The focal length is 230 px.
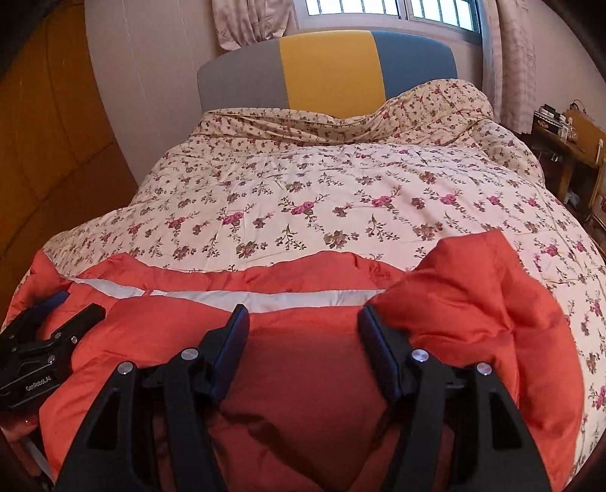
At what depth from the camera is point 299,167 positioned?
472 millimetres

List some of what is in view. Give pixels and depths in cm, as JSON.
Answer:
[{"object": "tricolour headboard", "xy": [325, 71], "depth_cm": 67.2}]

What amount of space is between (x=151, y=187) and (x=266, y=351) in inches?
24.87

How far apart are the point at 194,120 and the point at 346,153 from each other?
1082mm

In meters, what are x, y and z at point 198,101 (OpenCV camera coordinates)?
(-0.589, -0.865, 1.014)

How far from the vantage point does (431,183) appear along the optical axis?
287 millimetres

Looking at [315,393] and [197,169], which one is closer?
[315,393]

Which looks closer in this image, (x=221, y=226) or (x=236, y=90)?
(x=221, y=226)

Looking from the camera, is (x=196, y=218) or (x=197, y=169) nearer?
(x=196, y=218)

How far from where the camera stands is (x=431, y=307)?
3.86 inches

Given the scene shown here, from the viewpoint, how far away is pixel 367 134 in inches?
28.60

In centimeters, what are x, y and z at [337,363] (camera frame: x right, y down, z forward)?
(1.6, 5.0, 9.7)

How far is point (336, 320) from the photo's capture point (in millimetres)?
123

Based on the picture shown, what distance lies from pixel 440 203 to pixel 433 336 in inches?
8.87

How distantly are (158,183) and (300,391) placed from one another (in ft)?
2.15

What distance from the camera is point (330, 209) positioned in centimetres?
28.0

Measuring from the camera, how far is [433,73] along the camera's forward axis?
619mm

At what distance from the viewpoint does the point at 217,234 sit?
0.934ft
